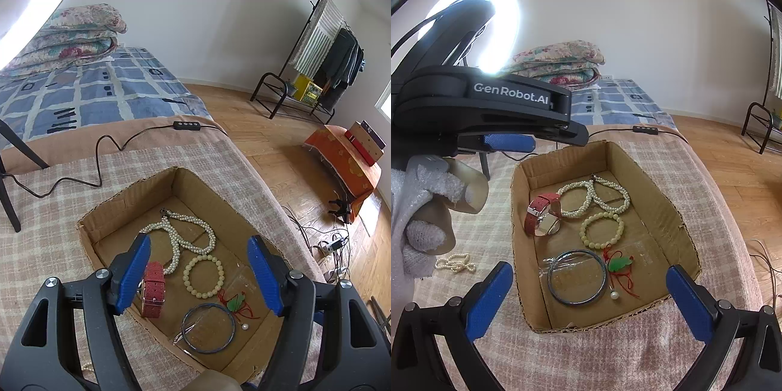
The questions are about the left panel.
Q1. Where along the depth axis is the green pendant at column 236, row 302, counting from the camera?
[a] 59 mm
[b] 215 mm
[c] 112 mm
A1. [b]

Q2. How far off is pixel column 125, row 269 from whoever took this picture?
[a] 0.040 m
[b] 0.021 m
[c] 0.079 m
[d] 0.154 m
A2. [c]

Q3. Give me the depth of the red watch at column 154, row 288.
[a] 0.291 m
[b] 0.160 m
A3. [b]

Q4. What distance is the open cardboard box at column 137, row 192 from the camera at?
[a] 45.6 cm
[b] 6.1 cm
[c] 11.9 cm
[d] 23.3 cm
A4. [d]

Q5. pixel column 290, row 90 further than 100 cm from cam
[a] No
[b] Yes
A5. [b]

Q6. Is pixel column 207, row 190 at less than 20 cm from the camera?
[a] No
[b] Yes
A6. [a]

